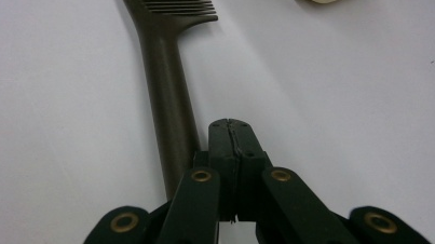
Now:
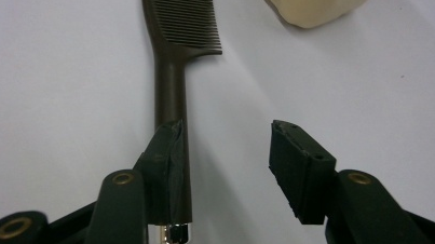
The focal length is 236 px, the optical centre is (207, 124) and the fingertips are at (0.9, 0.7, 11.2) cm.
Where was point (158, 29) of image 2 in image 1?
[137, 1]
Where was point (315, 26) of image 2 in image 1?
[332, 1]
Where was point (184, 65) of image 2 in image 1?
[175, 38]
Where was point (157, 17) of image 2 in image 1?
out of view
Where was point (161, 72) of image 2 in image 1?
[150, 50]
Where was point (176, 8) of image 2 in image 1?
out of view
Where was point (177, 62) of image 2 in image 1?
[167, 35]
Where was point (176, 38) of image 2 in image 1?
[161, 8]
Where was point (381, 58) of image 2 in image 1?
[407, 41]
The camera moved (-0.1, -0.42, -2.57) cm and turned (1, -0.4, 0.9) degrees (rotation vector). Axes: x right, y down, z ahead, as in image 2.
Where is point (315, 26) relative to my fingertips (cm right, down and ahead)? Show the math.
Match in image 1: (332, 1)
Lens distortion: small
With the camera's turn undone = (332, 1) rotated by (-1, 0.4, -0.9) degrees = (331, 4)
Parallax in y = 4 - 26 = -22 px
Pixels from centre = 4 - 124 = -120 px
Depth = (focal length * move down - pixels from centre * move ahead) / parallax = (236 * (-0.42) - (-120) * (-2.57)) / (-22) = (-99.12 - 308.4) / (-22) = -407.52 / (-22) = 18.5 cm
Right of the camera = (x - centre x) * depth / focal length = (315 - 207) * 18.5 / 236 = 8.5 cm
Down from the camera = (y - centre y) * depth / focal length = (26 - 124) * 18.5 / 236 = -7.7 cm
From the fingertips = (right, down, depth) - fingertips = (8.5, -7.7, 18.5) - (0.9, 0.7, 11.2) = (7.6, -8.4, 7.3) cm
Would the fingertips close on that exact spot? no
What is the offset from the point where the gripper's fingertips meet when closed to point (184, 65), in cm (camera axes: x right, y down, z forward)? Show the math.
Match in image 1: (175, 38)
Lens distortion: small
With the camera's turn undone = (175, 38) rotated by (-1, 0.4, -0.9) degrees = (176, 43)
Parallax in y = 43 - 65 = -22 px
Pixels from centre = 43 - 124 = -81 px
Depth = (focal length * move down - pixels from centre * move ahead) / parallax = (236 * (-0.42) - (-81) * (-2.57)) / (-22) = (-99.12 - 208.17) / (-22) = -307.29 / (-22) = 14.0 cm
Right of the camera = (x - centre x) * depth / focal length = (184 - 207) * 14.0 / 236 = -1.4 cm
Down from the camera = (y - centre y) * depth / focal length = (65 - 124) * 14.0 / 236 = -3.5 cm
From the fingertips = (right, down, depth) - fingertips = (-1.4, -3.5, 14.0) - (0.9, 0.7, 11.2) = (-2.3, -4.2, 2.8) cm
Would the fingertips close on that exact spot? no
